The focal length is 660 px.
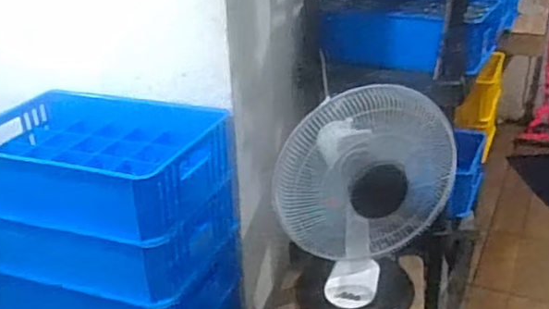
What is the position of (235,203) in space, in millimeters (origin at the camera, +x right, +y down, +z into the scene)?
(-88, 111, 1536)

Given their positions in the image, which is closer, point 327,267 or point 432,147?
point 432,147

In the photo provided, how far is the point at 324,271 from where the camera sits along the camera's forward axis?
5.690 ft

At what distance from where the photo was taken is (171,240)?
1.278m

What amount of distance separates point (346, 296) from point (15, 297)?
2.488 ft

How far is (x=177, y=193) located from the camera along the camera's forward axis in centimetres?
128.5

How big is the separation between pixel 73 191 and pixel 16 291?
0.288 meters

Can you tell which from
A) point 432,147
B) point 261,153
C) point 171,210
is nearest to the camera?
point 171,210

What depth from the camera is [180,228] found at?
1305 mm

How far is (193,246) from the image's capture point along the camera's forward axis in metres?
1.357

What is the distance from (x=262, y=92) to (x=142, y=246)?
1.681 feet

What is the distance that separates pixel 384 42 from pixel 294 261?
656 mm

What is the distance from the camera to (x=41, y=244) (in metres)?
1.374

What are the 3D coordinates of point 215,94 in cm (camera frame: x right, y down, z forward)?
(-12.9, -13.4, 146.7)

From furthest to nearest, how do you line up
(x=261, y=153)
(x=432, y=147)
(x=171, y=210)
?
(x=261, y=153)
(x=432, y=147)
(x=171, y=210)

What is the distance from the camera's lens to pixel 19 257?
4.563ft

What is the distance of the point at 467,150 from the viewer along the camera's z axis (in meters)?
2.156

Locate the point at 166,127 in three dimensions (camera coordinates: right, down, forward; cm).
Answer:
(-24.3, -6.4, 150.8)

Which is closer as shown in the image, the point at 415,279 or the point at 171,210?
the point at 171,210

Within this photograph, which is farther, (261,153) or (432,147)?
(261,153)

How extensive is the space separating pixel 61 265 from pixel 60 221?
0.102m

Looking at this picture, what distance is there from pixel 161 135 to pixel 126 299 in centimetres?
36.6

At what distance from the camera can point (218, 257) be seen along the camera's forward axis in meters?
1.477
